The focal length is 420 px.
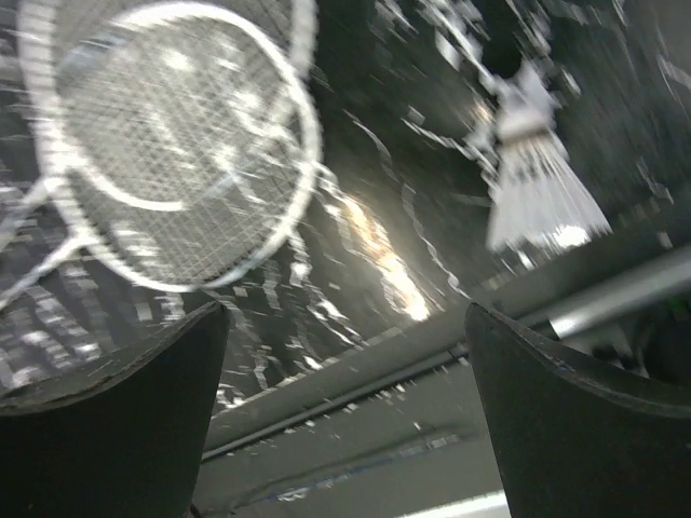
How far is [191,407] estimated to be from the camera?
0.117m

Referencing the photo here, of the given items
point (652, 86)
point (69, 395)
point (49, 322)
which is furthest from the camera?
point (49, 322)

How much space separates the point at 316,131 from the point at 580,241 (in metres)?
0.184

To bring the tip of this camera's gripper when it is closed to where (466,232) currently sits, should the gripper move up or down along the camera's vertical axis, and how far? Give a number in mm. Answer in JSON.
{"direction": "up", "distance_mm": 40}

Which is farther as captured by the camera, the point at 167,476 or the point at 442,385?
the point at 442,385

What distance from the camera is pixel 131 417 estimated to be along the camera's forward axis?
0.085 metres

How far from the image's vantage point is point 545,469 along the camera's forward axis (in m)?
0.091

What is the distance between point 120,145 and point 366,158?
0.209 m

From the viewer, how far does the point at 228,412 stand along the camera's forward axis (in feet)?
1.360

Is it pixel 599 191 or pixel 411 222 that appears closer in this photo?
pixel 599 191

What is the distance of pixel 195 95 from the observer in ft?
1.016

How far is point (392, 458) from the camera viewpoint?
1.195 feet

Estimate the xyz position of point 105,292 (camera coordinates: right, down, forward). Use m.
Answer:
(-0.240, 0.029, 0.412)

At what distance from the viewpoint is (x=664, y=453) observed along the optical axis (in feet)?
0.185

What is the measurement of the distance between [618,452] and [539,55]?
0.234 m

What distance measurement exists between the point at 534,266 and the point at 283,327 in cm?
20.2

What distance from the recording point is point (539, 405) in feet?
0.305

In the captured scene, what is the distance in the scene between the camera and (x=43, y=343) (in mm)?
471

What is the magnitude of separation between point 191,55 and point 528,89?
22.9cm

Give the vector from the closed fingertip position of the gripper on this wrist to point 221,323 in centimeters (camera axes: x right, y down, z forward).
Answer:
(-4.2, 0.1, -0.3)

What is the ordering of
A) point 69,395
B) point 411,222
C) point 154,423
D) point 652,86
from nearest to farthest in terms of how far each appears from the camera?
point 69,395 < point 154,423 < point 652,86 < point 411,222

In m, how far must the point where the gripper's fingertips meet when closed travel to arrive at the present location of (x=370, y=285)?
0.170

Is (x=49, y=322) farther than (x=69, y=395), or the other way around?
(x=49, y=322)

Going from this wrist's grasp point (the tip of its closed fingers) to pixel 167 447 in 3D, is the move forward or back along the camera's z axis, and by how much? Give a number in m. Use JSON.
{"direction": "back", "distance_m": 0.047}

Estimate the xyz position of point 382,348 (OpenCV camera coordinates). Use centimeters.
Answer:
(2.6, 6.7, 33.4)

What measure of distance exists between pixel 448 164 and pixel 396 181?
36 mm

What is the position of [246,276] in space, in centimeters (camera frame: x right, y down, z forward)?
(-8.5, 1.1, 35.1)
